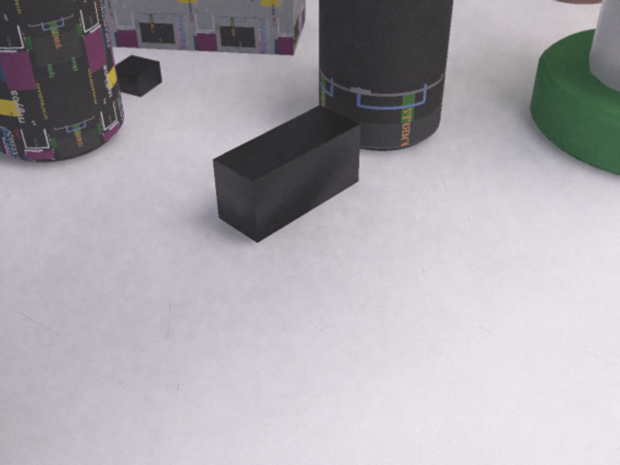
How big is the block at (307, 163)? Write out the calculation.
True span ≈ 8.3 cm
Opposite edges: (218, 209), (359, 137)
Apparent span = sqrt((359 - 218)^2 + (209 - 137)^2) = 158 px
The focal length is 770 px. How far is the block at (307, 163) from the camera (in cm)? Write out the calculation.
Distance = focal length * true span / apparent span = 770 * 8.3 / 158 = 40.4 cm
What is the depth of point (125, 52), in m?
0.557
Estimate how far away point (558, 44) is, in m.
0.480
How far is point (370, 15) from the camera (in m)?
0.396
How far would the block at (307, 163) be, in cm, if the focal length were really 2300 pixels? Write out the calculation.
Distance = focal length * true span / apparent span = 2300 * 8.3 / 158 = 120.8 cm
